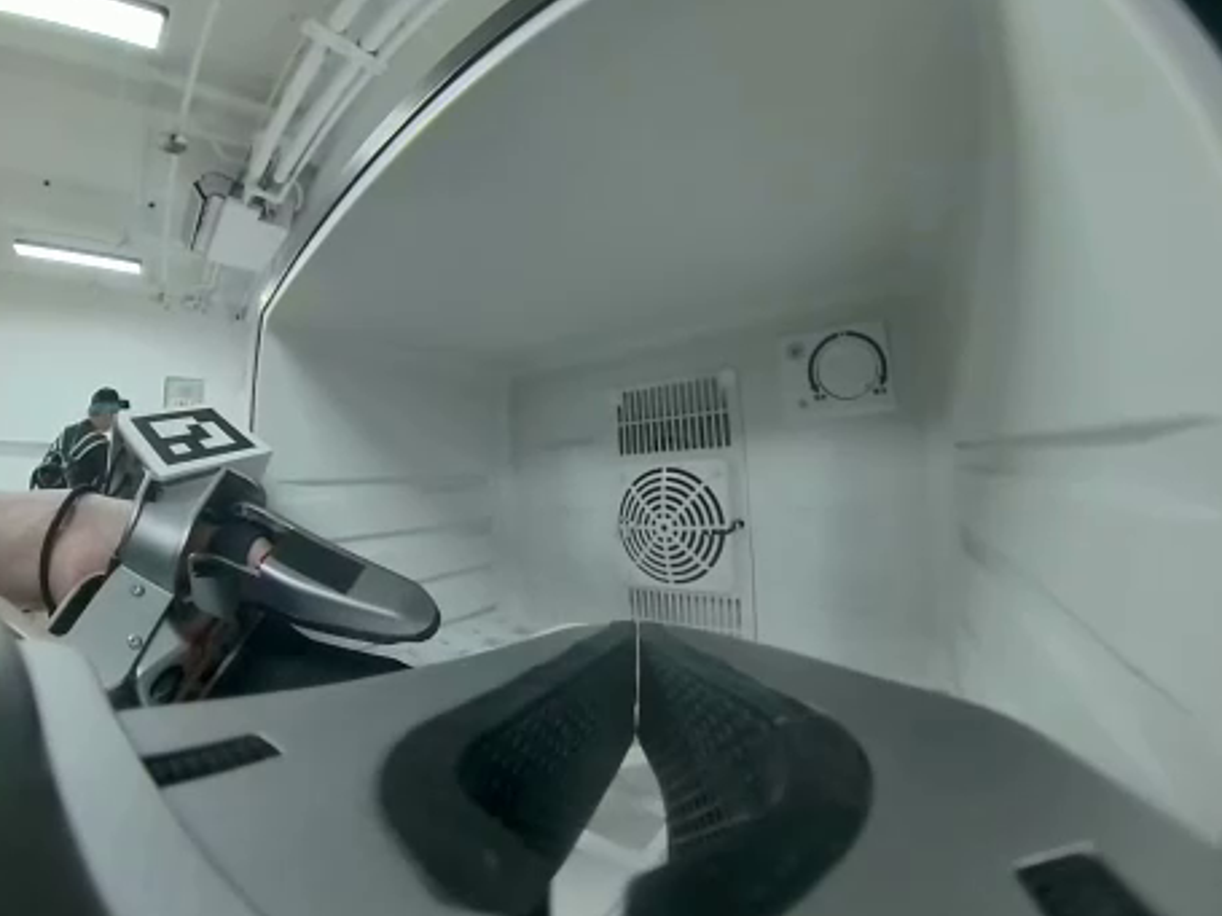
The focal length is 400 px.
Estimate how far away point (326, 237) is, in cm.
14.2
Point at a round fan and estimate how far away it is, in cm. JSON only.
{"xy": [672, 527], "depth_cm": 26.1}
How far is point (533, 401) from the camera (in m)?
0.350
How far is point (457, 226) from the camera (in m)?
0.150
